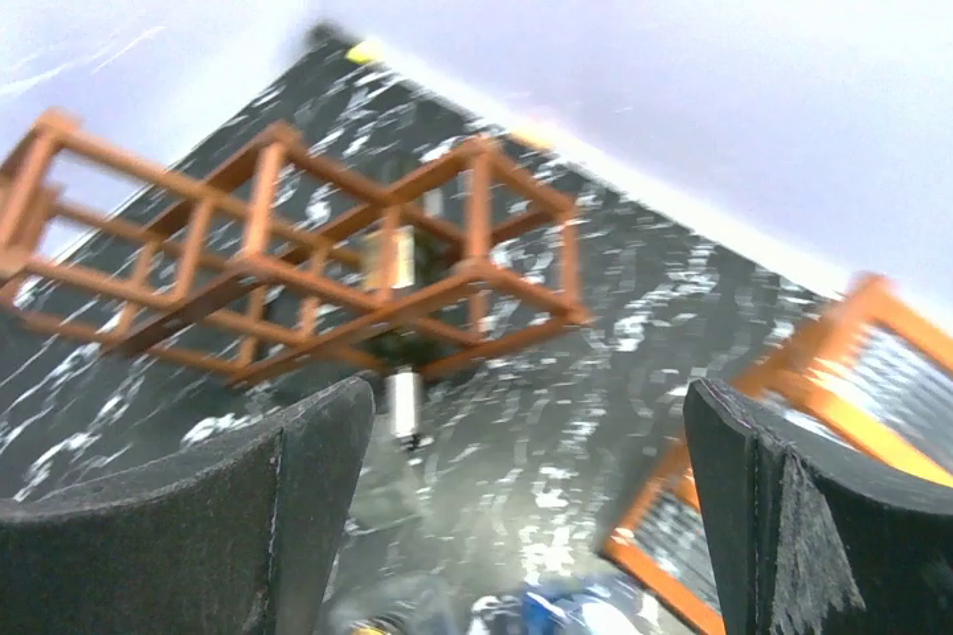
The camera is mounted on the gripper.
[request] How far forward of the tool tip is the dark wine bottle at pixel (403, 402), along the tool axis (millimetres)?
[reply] approximately 201 mm
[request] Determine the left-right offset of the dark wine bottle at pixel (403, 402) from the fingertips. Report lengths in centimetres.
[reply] 13.3 cm left
